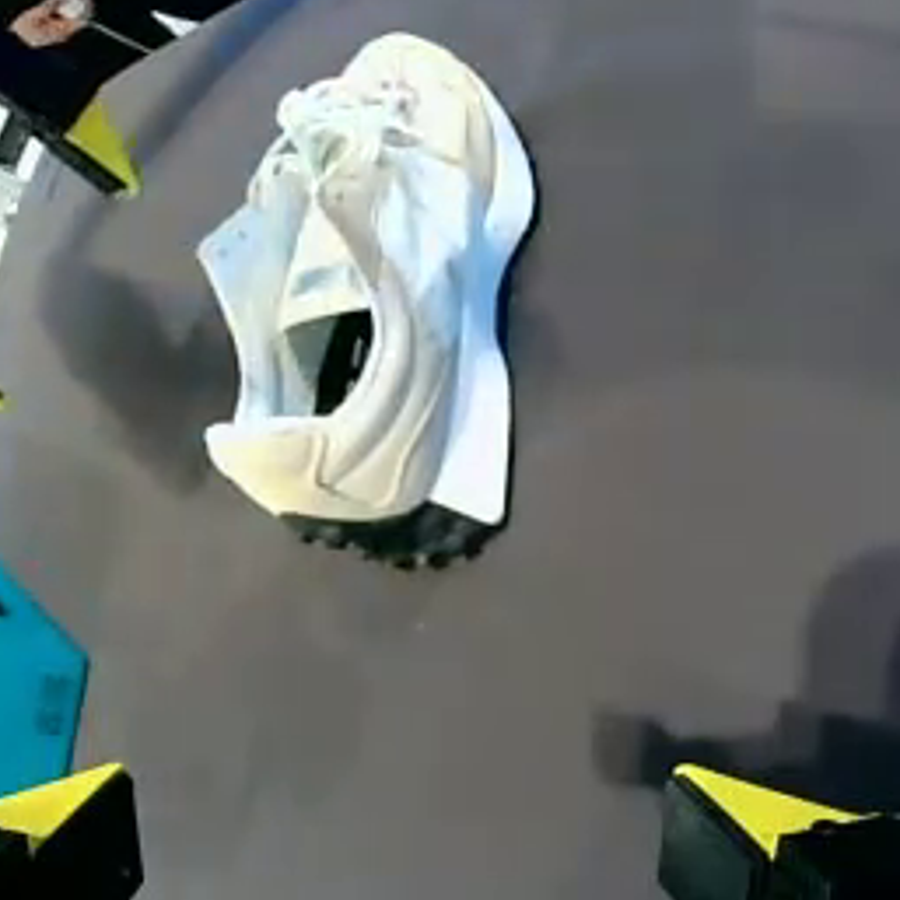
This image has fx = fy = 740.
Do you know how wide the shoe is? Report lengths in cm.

13.4

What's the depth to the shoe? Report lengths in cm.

27.8

